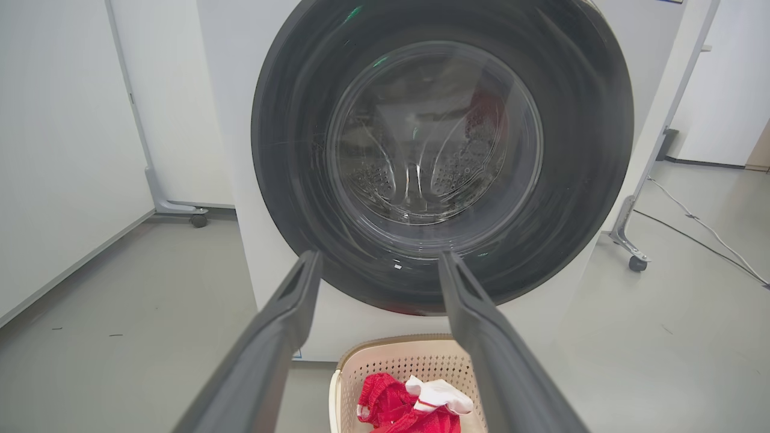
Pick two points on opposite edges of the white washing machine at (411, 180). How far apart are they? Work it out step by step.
True span ≈ 51.6 cm
Edges: (231, 180), (622, 180)
Apparent span = 622 - 231 = 391 px
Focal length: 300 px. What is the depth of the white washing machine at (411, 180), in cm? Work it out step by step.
Distance = focal length · true span / apparent span = 300 · 51.6 / 391 = 39.6 cm
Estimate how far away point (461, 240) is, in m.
0.465
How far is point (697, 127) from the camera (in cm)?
242.5
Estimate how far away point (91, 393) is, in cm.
51.8
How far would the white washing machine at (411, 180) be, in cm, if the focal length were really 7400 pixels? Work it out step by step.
Distance = focal length · true span / apparent span = 7400 · 51.6 / 391 = 976.6 cm
